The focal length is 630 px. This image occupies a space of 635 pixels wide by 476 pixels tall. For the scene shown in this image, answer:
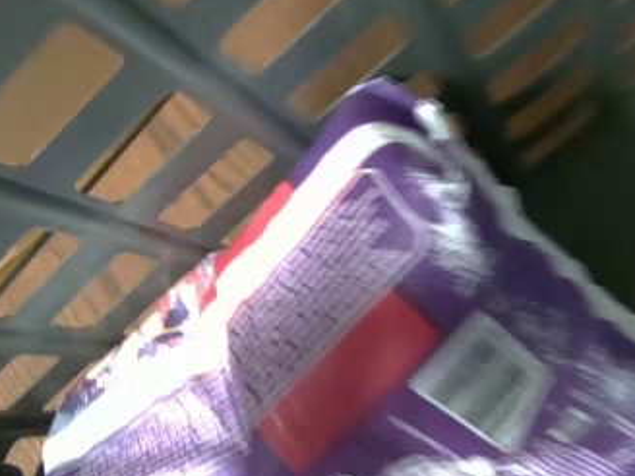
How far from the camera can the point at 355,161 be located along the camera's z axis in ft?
0.408

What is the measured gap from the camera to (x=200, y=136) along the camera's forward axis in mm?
121

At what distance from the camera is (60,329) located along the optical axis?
146mm

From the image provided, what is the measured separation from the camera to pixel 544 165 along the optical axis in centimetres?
21.6

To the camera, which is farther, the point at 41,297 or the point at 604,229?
the point at 604,229

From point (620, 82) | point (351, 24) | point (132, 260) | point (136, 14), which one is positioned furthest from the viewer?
point (620, 82)

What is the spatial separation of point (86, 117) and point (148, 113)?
0.035 feet

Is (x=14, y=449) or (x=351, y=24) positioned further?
(x=14, y=449)

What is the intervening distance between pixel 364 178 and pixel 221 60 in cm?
3.5

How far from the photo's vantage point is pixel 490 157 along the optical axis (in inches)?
7.49

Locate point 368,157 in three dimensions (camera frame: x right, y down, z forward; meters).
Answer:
(0.010, -0.015, 0.123)

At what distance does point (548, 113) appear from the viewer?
187 millimetres

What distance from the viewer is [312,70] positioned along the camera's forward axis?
122mm

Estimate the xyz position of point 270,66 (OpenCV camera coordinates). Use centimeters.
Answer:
(-0.8, -3.1, 11.6)

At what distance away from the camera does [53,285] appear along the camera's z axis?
5.21 inches

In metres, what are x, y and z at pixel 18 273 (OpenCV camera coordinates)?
(-0.059, 0.007, 0.124)

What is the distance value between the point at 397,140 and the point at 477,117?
54mm

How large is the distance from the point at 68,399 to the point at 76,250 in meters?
0.057

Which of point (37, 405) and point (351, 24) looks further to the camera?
point (37, 405)

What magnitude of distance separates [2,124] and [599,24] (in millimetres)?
143

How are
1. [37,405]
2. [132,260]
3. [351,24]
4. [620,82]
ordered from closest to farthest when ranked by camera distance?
1. [351,24]
2. [132,260]
3. [37,405]
4. [620,82]

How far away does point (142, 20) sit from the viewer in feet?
0.311
